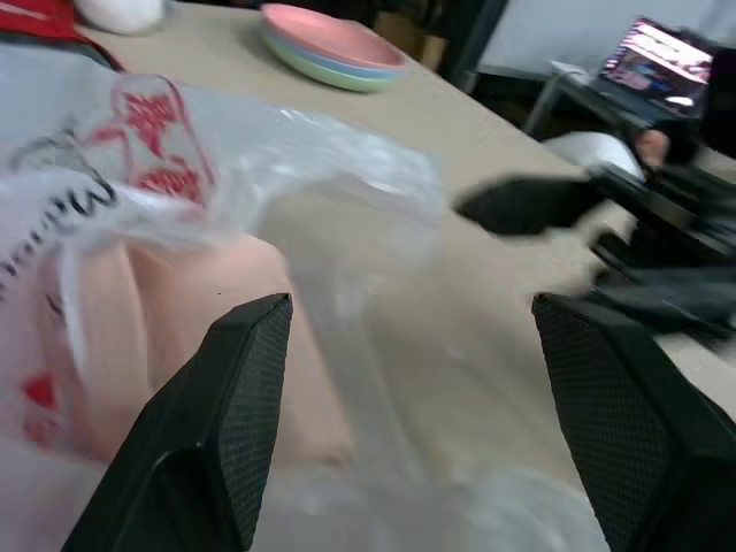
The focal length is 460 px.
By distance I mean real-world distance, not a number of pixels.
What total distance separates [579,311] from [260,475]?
0.066 meters

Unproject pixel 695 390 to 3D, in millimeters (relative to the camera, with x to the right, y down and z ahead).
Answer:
(46, 16, 63)

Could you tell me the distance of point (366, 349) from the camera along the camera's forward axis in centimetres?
25.5

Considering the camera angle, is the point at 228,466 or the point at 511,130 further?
the point at 511,130

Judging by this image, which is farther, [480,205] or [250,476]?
[480,205]

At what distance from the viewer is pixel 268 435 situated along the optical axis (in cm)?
8.0

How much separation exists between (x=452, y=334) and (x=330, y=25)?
513mm

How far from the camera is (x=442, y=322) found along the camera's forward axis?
0.962 ft

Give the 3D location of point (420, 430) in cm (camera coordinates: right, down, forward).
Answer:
(2.7, 7.8, 22.8)

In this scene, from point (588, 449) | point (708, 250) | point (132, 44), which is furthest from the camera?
point (132, 44)

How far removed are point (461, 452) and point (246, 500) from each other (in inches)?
7.07

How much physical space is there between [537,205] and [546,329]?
0.108 meters

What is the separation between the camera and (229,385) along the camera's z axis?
6.5 centimetres

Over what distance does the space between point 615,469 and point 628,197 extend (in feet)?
0.501

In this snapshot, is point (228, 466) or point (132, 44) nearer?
point (228, 466)

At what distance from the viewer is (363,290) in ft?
0.948

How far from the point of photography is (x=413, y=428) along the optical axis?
0.228m

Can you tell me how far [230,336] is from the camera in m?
0.075

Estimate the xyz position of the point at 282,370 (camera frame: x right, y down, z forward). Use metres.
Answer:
(-0.018, 0.020, 0.094)

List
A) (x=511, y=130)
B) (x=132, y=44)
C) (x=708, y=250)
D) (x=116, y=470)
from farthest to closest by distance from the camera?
(x=511, y=130)
(x=132, y=44)
(x=708, y=250)
(x=116, y=470)

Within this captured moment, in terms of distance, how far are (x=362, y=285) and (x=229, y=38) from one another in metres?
0.414

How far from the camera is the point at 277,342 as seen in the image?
9.0 centimetres

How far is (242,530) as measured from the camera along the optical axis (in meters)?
0.067
